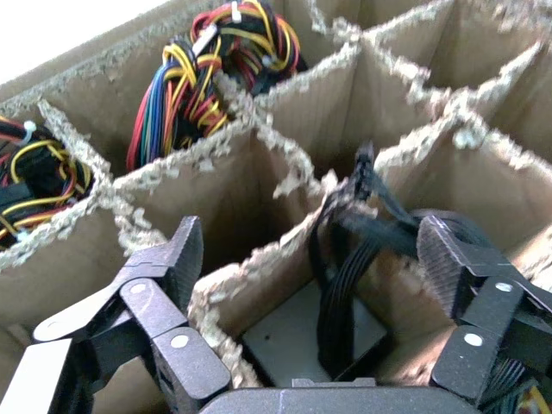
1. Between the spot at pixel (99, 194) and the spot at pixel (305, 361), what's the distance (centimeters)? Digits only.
17.1
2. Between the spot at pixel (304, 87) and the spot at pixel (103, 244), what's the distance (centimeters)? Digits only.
15.1
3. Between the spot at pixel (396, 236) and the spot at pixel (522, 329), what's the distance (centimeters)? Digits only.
9.4
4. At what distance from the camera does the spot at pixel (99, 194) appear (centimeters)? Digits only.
19.5
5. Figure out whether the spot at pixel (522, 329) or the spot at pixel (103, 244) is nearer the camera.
spot at pixel (522, 329)
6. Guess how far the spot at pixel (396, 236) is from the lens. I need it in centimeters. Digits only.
18.5
